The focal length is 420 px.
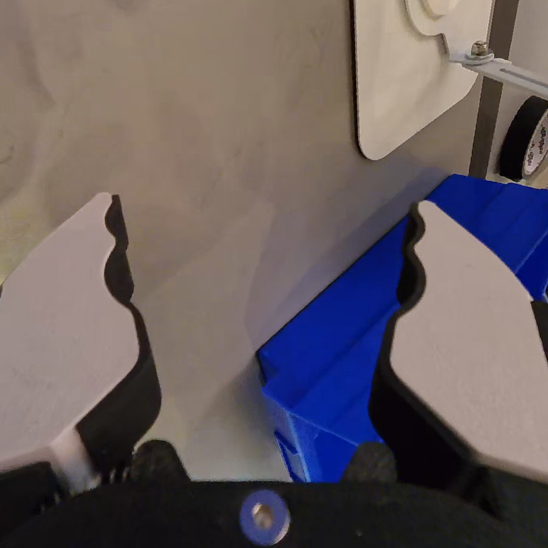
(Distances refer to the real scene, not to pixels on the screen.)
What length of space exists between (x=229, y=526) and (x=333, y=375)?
23.0 cm

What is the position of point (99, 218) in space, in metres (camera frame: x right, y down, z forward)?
(-0.046, -0.015, 0.109)

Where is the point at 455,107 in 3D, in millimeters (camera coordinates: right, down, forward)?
(158, -147, 355)

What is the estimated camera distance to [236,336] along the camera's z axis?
0.939 feet

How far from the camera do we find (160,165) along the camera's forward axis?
0.185m

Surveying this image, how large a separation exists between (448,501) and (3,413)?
0.211 ft

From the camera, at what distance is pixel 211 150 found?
7.90 inches

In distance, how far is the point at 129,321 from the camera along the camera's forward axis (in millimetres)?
82

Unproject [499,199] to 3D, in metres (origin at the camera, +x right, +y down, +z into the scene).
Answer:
(0.193, -0.067, 0.361)

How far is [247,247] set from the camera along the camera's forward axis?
0.252 m

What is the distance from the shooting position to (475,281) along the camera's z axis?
9.4 centimetres

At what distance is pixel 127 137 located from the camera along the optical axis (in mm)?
169

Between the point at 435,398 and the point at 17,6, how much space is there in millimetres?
159

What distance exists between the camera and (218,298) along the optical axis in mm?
256

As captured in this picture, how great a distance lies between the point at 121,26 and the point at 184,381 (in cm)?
20.0

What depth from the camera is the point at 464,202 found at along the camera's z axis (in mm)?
370
